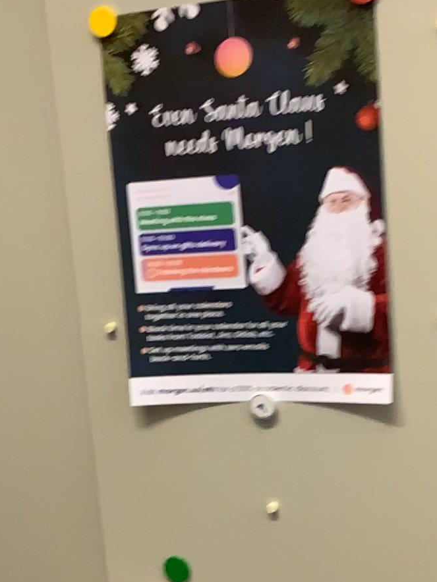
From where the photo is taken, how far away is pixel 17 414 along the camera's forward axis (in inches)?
49.9

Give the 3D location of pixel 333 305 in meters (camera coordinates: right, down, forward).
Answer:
(0.12, 0.02, 1.09)

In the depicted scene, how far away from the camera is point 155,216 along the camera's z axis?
45.0 inches

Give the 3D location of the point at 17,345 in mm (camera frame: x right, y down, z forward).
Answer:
(-238, 65, 1251)

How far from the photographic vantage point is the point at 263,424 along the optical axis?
1.14 metres

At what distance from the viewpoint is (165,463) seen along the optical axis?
46.9 inches

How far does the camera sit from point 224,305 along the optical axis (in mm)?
1136

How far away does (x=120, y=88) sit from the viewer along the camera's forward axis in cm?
114

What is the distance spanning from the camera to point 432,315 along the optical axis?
1.06 meters

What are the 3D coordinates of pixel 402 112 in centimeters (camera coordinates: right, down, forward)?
(18, -17, 105)

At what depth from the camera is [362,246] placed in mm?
1075

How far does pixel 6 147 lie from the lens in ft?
3.99
